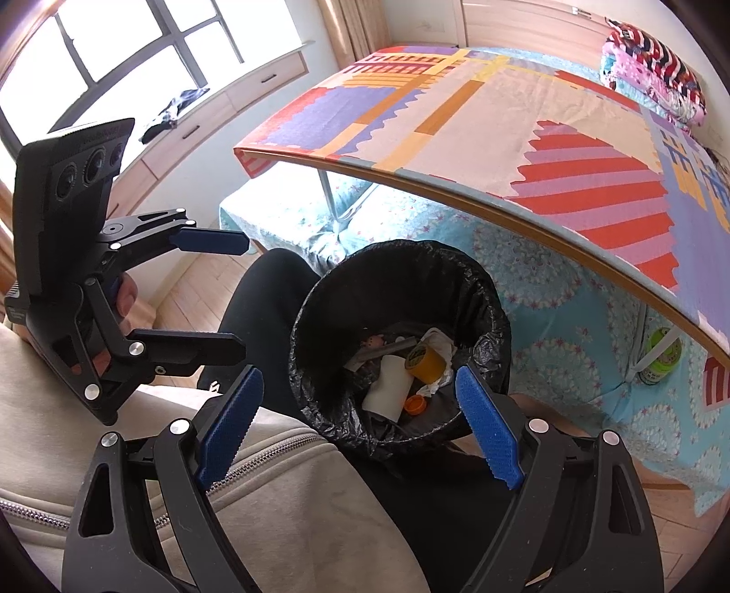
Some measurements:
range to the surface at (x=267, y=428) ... 17.0 cm.
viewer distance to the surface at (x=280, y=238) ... 65.3 cm.
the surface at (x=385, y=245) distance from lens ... 33.6 cm.
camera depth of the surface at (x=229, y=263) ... 129.2 cm.
